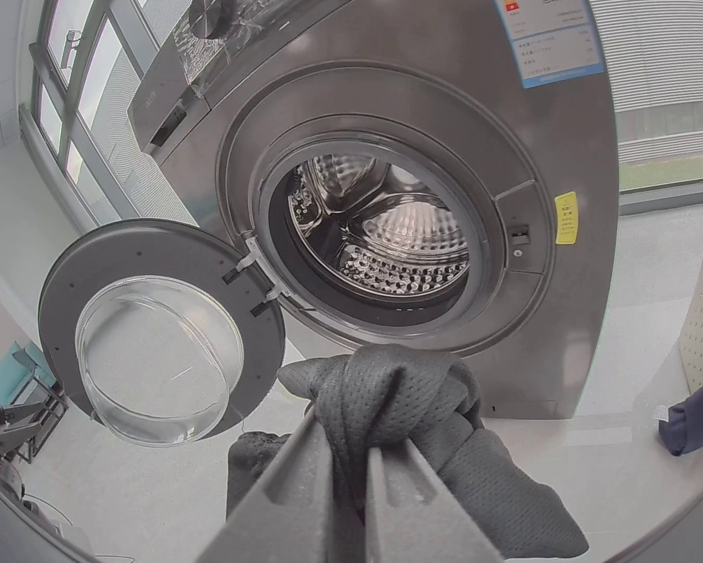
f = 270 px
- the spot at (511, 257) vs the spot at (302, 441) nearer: The spot at (302, 441).
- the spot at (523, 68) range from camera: 5.7 inches.
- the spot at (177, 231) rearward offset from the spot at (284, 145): 3.1 inches.
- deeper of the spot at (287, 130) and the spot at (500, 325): The spot at (500, 325).
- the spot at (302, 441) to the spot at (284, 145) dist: 11.8 inches.
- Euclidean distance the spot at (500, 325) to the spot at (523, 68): 11.8 inches.
